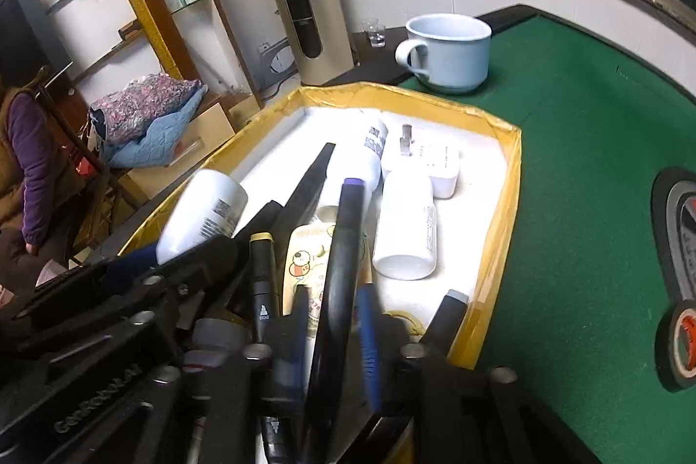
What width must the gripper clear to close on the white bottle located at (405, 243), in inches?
1.2 in

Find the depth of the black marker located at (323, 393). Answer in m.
0.094 m

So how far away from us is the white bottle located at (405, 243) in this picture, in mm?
137 mm

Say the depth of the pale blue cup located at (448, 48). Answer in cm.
21.3 cm

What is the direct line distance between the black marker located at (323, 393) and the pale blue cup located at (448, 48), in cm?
26.2 cm

